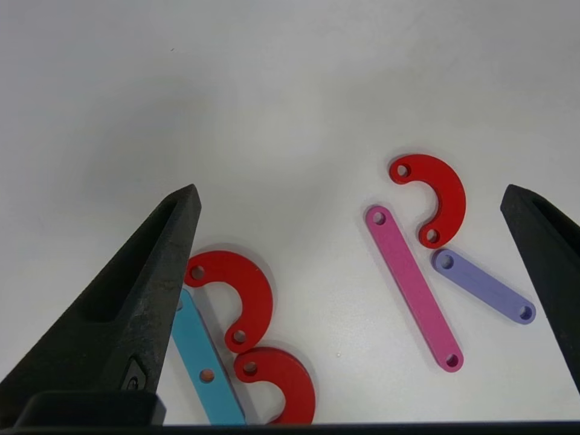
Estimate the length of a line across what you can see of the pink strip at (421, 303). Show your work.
Actual size ≈ 13.2 cm
Edges: (372, 206), (456, 370)
Size in pixels = √((456 - 372)² + (370 - 206)²) = 184 px
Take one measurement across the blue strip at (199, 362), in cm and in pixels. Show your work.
Actual size ≈ 2.1 cm
Edges: (186, 368), (216, 355)
Size in pixels = √((216 - 186)² + (368 - 355)²) = 33 px
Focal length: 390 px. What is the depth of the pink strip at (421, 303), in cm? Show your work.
Depth = focal length × actual size / size in pixels = 390 × 13.2 / 184 = 28.0 cm
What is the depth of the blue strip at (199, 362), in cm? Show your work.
Depth = focal length × actual size / size in pixels = 390 × 2.1 / 33 = 24.8 cm
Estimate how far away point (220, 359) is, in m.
0.258
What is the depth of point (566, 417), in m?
0.289
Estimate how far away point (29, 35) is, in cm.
25.5
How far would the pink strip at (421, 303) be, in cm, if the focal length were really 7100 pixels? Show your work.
Depth = focal length × actual size / size in pixels = 7100 × 13.2 / 184 = 509.3 cm
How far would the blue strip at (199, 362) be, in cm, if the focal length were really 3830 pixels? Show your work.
Depth = focal length × actual size / size in pixels = 3830 × 2.1 / 33 = 243.7 cm
